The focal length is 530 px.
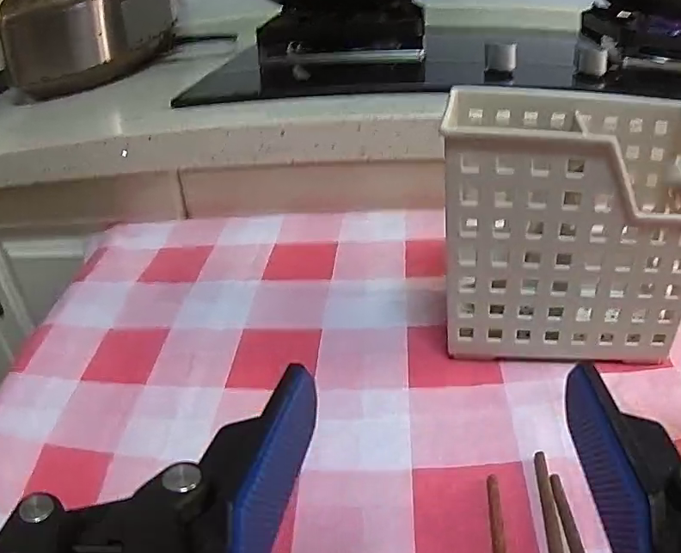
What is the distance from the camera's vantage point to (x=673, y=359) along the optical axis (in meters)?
0.29

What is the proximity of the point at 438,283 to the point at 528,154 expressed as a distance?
169 millimetres

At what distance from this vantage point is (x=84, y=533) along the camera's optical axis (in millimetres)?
76

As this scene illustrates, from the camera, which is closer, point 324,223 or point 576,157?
point 576,157

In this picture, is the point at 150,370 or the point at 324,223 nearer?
the point at 150,370

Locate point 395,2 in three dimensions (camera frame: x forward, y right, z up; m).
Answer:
(0.601, 0.059, 0.342)

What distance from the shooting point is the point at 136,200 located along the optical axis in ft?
1.71

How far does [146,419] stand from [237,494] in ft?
0.81

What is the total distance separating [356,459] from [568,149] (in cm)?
18.7

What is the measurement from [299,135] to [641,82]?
0.39 m

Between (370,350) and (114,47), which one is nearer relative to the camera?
(370,350)

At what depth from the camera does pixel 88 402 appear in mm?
316

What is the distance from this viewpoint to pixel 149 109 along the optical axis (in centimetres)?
53.9

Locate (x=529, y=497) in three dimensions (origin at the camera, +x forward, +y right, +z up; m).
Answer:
(0.230, 0.087, -0.109)

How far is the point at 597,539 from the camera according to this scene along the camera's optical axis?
202 mm

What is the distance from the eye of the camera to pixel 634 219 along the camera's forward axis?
0.761 ft

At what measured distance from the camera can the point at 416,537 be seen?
223mm

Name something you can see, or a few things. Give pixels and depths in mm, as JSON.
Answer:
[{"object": "counter", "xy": [99, 151], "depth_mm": 476}, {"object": "white perforated basket", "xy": [564, 237], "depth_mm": 253}]
